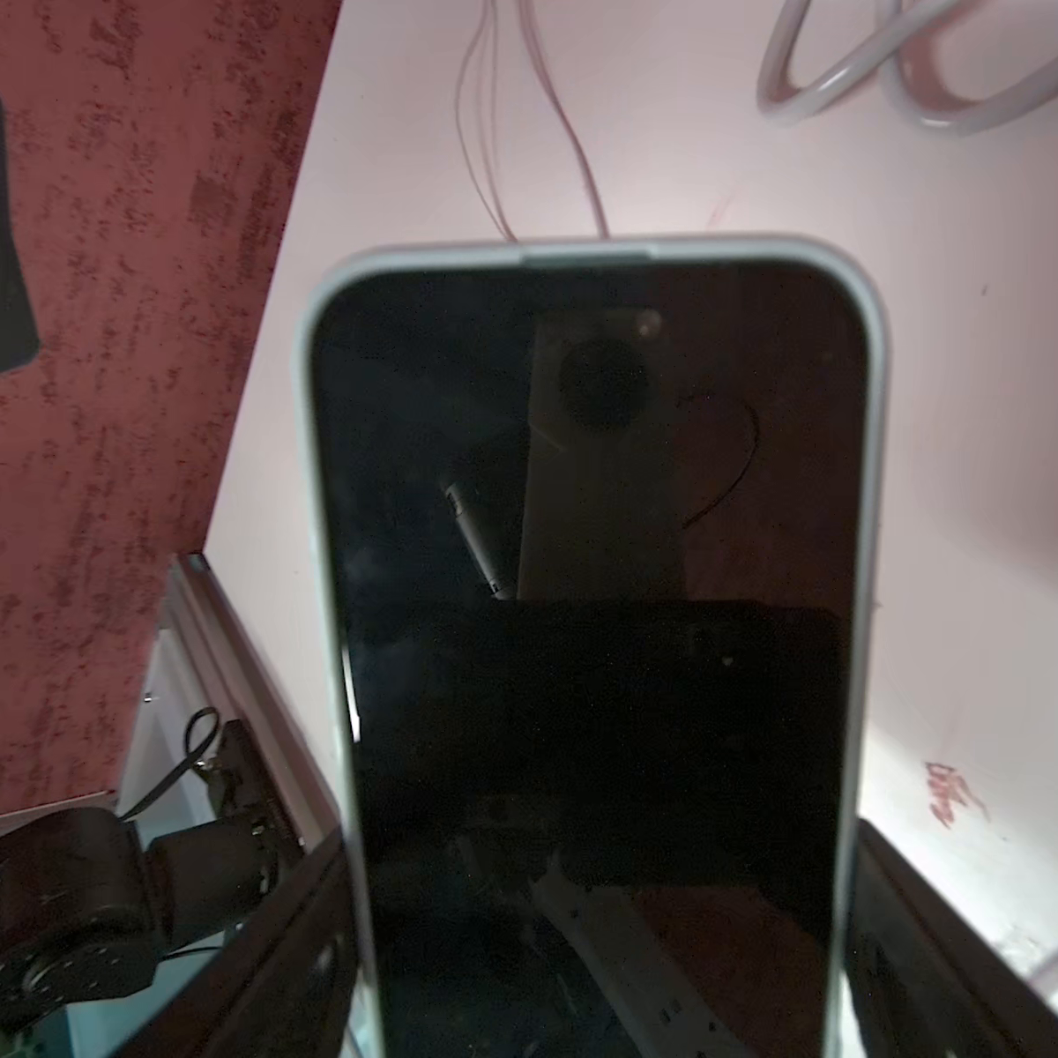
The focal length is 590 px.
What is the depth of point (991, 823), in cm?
15.6
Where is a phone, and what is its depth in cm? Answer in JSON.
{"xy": [594, 424], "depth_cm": 7.3}
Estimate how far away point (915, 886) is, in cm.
7.8
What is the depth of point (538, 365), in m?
0.07
